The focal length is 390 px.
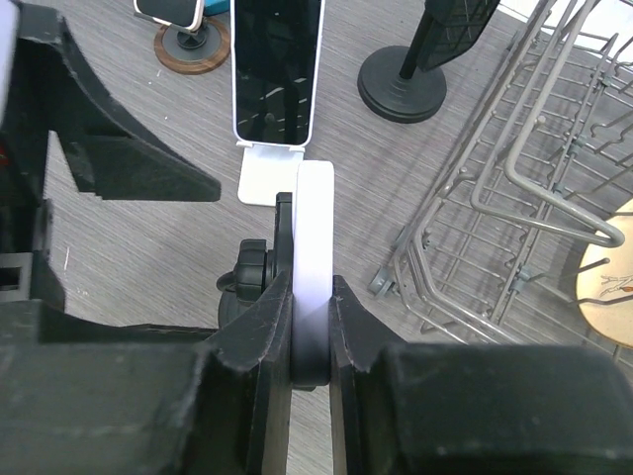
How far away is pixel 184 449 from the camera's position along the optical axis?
38 mm

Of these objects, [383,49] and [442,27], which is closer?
[442,27]

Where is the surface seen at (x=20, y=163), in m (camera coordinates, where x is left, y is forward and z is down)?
(0.103, 0.132, -0.025)

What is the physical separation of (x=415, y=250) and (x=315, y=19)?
0.208 metres

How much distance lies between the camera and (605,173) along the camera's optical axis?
0.465 m

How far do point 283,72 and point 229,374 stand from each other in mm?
338

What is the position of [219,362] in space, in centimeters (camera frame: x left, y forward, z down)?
(1.0, 4.1, 1.3)

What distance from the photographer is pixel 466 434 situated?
0.096 feet

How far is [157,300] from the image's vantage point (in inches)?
14.73

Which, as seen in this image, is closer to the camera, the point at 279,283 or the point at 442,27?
the point at 279,283

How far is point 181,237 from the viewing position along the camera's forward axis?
398 millimetres

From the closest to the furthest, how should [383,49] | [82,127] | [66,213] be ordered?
[82,127] < [66,213] < [383,49]

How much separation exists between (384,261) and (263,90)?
207mm

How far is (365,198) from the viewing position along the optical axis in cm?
43.2

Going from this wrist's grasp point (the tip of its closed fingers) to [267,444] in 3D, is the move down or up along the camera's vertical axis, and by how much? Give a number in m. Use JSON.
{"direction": "down", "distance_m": 0.020}

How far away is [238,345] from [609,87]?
63.3cm

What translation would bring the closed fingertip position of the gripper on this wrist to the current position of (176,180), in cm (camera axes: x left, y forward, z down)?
(7.6, 6.5, -4.9)

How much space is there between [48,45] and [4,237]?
0.073 metres

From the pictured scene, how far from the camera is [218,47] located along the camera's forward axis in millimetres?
480

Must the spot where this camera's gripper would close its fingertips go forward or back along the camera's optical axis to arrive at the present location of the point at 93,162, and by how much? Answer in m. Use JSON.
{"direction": "forward", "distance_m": 0.041}

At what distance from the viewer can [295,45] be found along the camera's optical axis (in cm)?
32.6

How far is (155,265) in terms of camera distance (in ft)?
1.266

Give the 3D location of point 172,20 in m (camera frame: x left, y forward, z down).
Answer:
(0.155, 0.410, -0.232)

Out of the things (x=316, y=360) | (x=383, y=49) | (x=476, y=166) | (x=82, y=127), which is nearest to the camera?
(x=316, y=360)

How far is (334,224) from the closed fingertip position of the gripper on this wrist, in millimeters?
271

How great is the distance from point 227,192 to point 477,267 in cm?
27.8

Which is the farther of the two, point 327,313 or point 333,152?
point 333,152
